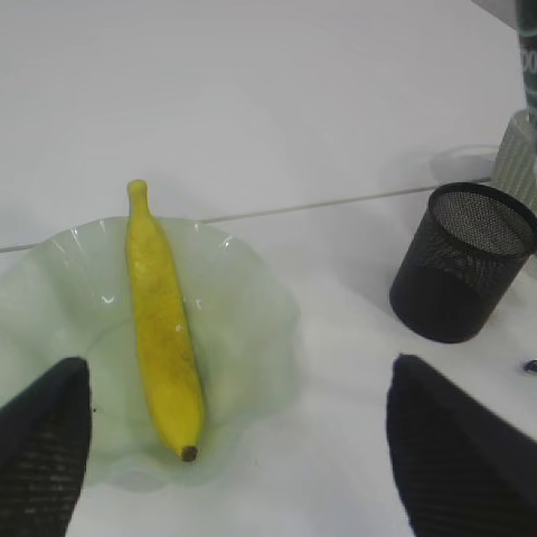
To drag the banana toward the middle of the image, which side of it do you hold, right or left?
right
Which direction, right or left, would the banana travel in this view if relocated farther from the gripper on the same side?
left
